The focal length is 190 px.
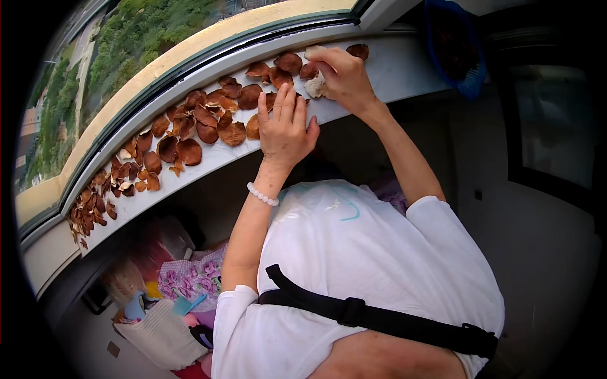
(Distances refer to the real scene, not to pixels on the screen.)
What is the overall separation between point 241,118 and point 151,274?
1071mm

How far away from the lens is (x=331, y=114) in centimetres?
34.0

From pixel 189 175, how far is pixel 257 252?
194mm

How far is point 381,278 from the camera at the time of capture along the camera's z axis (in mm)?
178

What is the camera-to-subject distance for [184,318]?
0.743m

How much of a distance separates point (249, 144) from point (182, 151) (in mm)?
130

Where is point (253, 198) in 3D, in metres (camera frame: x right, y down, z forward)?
(-0.102, 0.014, 0.322)

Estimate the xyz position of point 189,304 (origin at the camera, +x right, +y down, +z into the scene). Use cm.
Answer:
(-65.8, 60.8, 74.0)

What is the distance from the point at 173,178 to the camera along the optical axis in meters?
0.306

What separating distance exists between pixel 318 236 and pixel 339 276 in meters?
0.082

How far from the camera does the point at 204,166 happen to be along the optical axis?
31.5 centimetres

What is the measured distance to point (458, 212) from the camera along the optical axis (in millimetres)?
1642

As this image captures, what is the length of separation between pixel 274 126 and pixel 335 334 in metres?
0.280

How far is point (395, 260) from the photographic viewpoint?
19.9cm

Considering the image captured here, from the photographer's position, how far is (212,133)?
0.292 metres

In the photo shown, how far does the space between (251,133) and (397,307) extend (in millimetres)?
325

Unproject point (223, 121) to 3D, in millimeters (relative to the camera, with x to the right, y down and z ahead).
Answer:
(-151, -116, 288)

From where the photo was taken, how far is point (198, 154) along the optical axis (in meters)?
0.304
